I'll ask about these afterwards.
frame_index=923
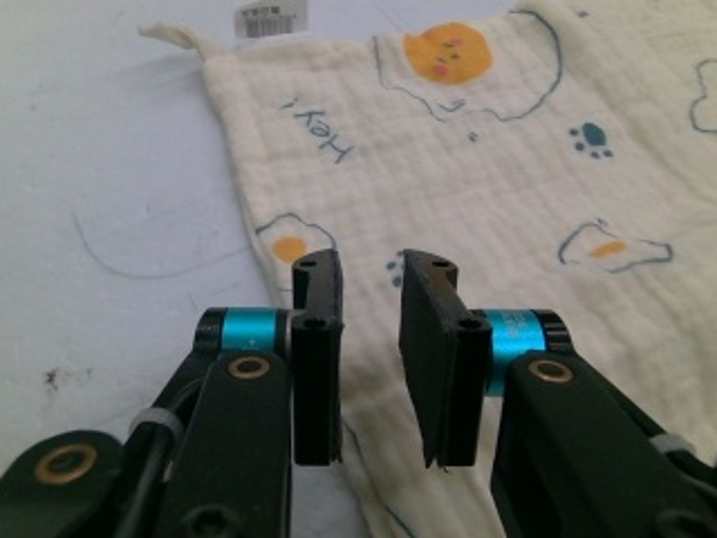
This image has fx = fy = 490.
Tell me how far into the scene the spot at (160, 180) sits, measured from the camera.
Approximately 16.2 cm.
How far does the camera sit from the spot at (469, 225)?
About 16.0 cm.
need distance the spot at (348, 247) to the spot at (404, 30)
approx 11.4 cm
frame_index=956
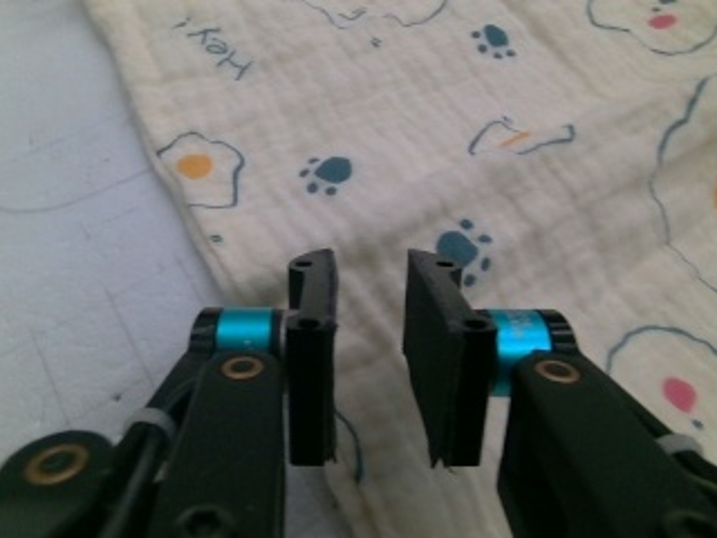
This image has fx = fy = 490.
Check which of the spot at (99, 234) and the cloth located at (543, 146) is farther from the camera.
the cloth located at (543, 146)
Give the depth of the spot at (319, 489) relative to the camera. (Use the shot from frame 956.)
About 10.6 cm.
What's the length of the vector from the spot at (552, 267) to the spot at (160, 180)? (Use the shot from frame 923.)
The distance is about 13.1 cm.
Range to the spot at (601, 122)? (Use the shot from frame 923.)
Roughly 18.8 cm from the viewpoint.
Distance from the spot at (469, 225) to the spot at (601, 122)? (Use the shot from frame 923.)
That's roughly 7.4 cm.
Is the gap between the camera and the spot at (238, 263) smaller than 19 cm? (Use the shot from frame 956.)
yes
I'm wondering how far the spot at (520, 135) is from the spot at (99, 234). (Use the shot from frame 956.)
~13.0 cm
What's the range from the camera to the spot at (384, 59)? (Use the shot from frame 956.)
That's 16.9 cm.
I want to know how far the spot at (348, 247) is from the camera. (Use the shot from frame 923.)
Approximately 15.3 cm.
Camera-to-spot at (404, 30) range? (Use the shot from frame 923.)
Somewhere near 21.0 cm.
